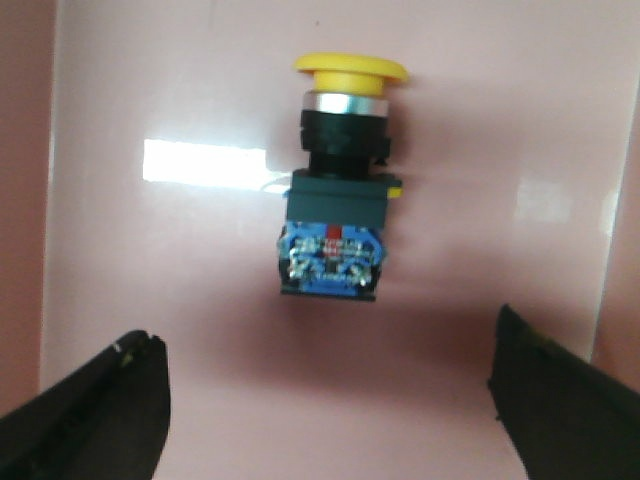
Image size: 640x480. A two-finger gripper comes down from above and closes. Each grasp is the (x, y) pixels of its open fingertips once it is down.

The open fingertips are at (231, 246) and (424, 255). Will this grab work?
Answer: Yes

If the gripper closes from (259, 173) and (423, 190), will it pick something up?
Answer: Yes

